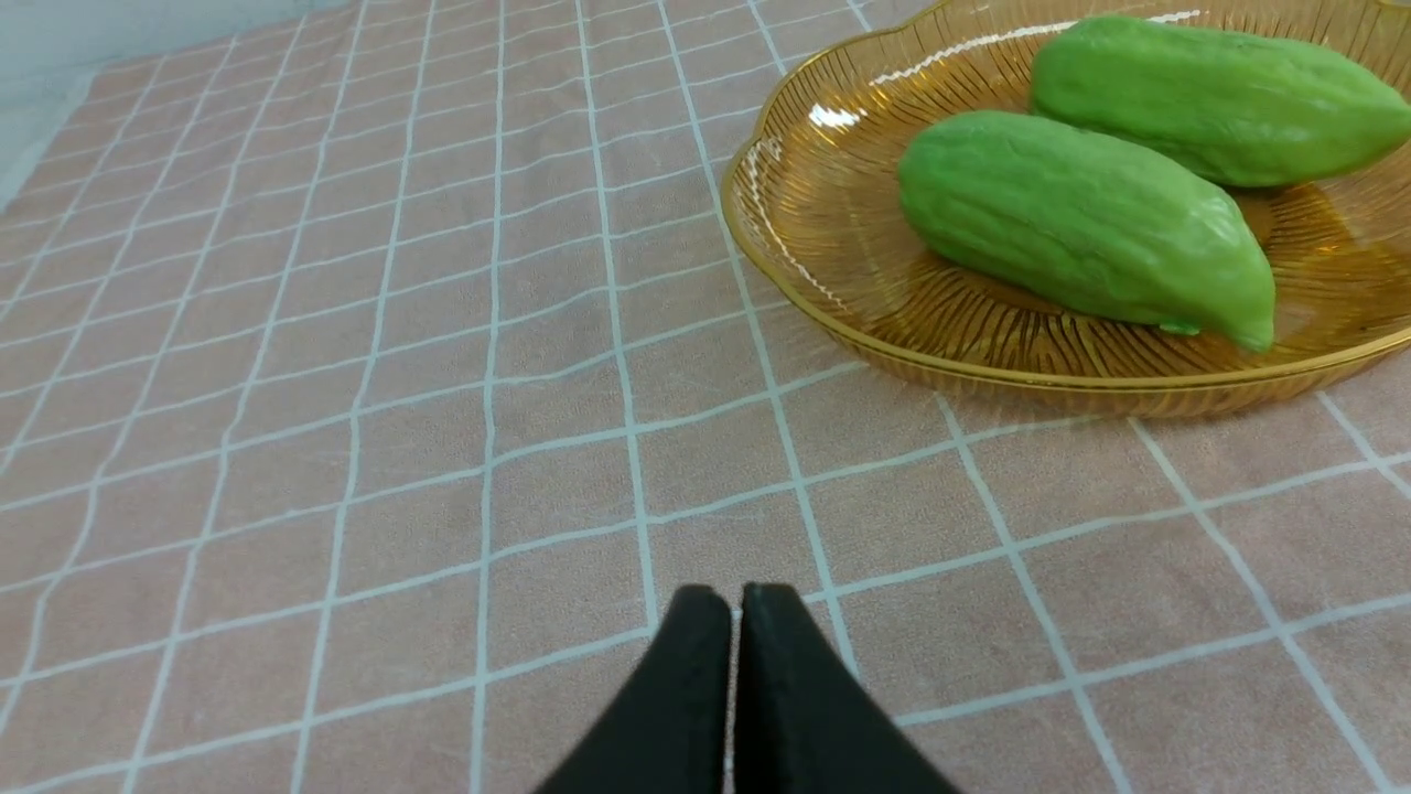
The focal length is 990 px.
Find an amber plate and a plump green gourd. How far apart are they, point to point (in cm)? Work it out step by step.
Amber plate: at (957, 332), depth ~ 32.0 cm
Plump green gourd: at (1055, 207), depth ~ 28.8 cm
Offset across the image ~ 3.9 cm
Depth offset = 32.0 - 28.8 = 3.2 cm
Distance = sqrt(offset across the image**2 + depth offset**2) = sqrt(3.9**2 + 3.2**2) = 5.0 cm
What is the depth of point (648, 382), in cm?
33.6
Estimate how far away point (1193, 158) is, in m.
0.329
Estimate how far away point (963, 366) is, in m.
0.265
